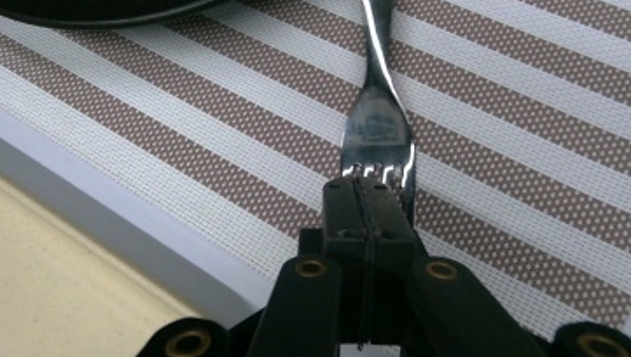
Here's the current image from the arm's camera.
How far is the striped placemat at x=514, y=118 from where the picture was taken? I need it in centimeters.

12.7

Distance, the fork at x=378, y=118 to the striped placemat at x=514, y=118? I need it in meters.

0.045

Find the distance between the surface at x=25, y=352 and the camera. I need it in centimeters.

12.2

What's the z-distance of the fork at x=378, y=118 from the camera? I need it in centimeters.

13.0

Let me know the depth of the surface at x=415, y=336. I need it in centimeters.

6.4

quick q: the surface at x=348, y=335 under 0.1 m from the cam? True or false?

True

